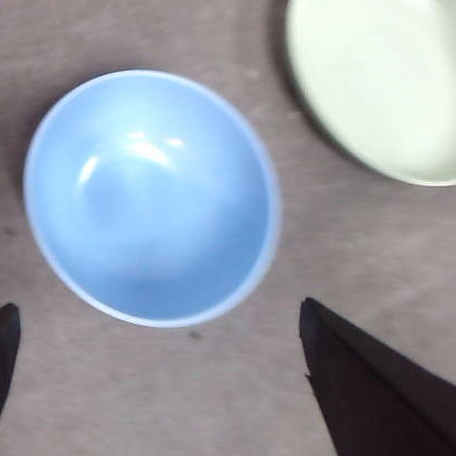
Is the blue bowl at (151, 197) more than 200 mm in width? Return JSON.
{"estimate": false}

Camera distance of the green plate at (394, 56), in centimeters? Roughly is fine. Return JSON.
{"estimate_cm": 40}

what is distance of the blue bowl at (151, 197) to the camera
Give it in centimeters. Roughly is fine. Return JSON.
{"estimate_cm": 30}

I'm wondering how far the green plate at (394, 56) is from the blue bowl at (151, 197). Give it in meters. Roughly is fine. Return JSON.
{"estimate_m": 0.24}

